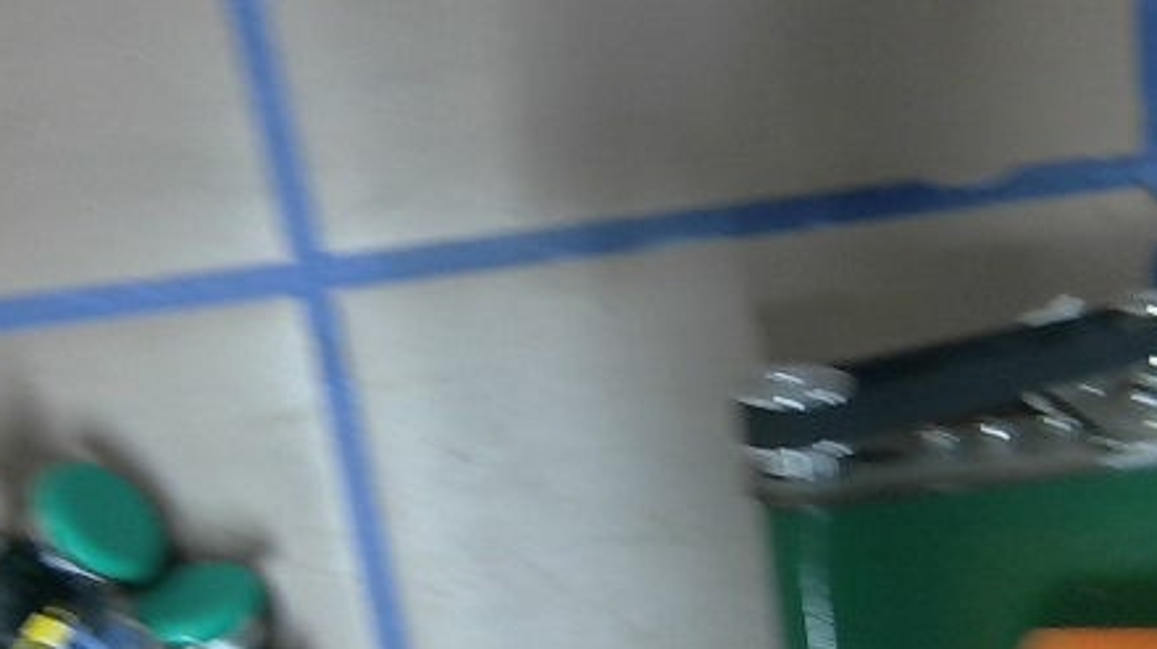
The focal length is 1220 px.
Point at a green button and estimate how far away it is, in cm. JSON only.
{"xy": [90, 511], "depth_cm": 35.3}
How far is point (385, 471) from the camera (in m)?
0.359
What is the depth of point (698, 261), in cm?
34.2
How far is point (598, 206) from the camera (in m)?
0.339
